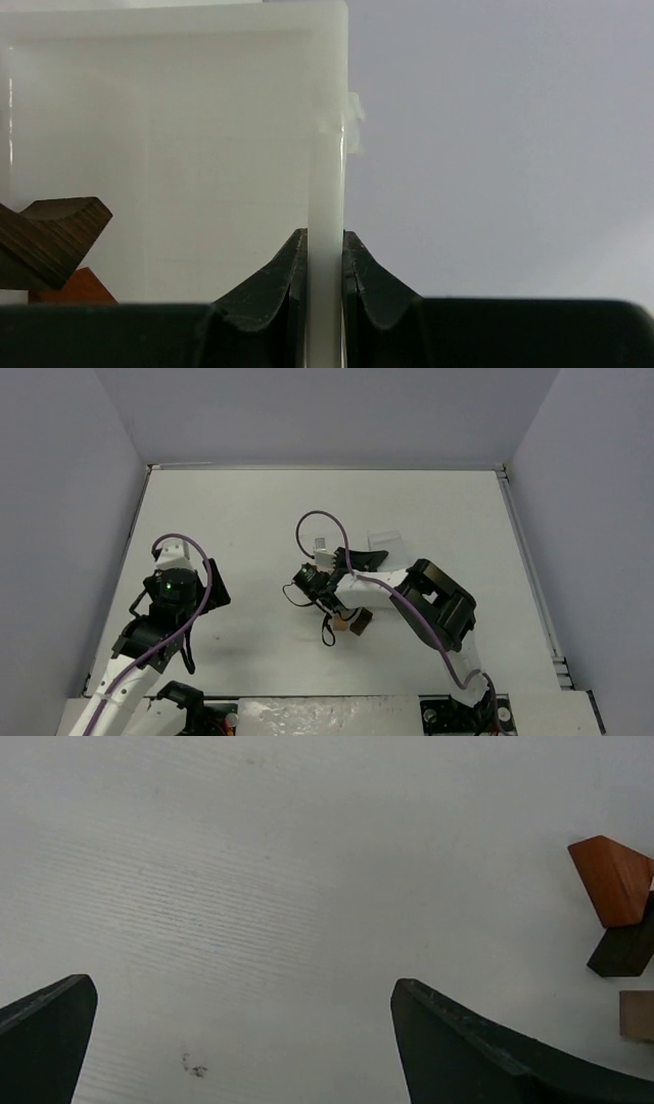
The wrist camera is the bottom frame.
tool tip to the dark block at column 634, row 937, distance please
Answer in inches. No need to be exact. Digits only.
Answer: 11
Would moving the gripper 10 in in its pointing direction leave it still before the red-brown wedge at column 612, row 875?
Answer: No.
Sideways distance, fingertips to the red-brown wedge at column 612, row 875? Answer in inches. No need to be exact. Digits only. Use signs: + is right.
Answer: 9
